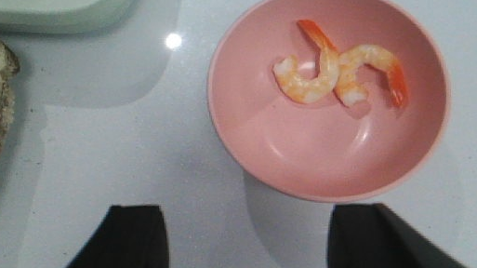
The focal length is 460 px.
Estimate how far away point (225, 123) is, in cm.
26.5
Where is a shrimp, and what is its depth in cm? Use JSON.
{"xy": [302, 89], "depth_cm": 30.0}
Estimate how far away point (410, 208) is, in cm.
29.0
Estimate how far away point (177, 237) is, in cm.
29.3
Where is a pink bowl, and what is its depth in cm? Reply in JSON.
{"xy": [327, 152], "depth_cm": 29.3}
